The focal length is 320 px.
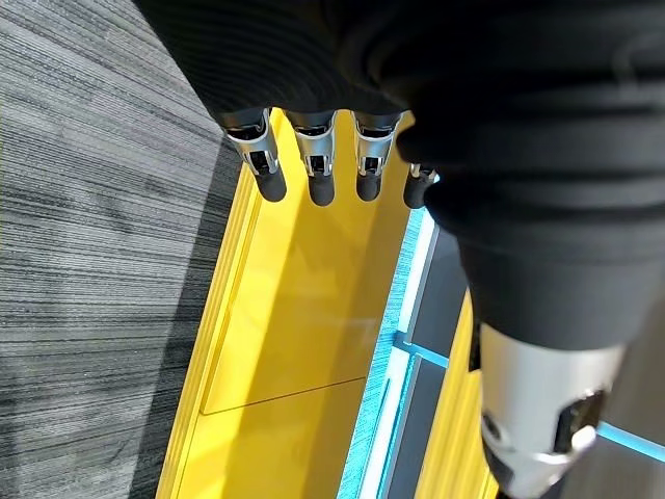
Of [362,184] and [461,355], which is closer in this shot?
[362,184]

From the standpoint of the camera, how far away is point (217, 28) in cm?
6.7

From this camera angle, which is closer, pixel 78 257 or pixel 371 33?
pixel 371 33

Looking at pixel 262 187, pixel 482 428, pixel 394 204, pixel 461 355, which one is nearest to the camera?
pixel 482 428

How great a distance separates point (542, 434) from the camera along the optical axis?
0.066m

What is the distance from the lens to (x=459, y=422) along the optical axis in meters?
0.232

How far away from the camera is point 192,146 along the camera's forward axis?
57.9cm

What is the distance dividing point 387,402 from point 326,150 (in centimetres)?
111.4

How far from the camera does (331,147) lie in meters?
0.161

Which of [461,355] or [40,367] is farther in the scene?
[40,367]

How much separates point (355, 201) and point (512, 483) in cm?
56.9

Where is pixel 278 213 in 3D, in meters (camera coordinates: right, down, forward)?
(-0.090, -0.083, 0.484)

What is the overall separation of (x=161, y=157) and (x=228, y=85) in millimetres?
546

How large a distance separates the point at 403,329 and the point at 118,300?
855mm

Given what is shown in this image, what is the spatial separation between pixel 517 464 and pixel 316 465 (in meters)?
0.712

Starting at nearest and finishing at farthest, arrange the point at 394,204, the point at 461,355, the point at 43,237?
the point at 461,355, the point at 43,237, the point at 394,204

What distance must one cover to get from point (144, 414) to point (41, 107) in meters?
0.498

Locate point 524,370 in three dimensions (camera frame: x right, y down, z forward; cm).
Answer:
(3.5, 1.9, 6.2)

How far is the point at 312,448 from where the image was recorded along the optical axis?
654 mm

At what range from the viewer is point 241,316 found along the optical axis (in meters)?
0.468

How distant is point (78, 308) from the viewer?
485 mm

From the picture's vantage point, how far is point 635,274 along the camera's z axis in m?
0.050

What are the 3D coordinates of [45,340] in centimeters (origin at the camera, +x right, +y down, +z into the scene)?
(-41.4, 10.0, 46.0)
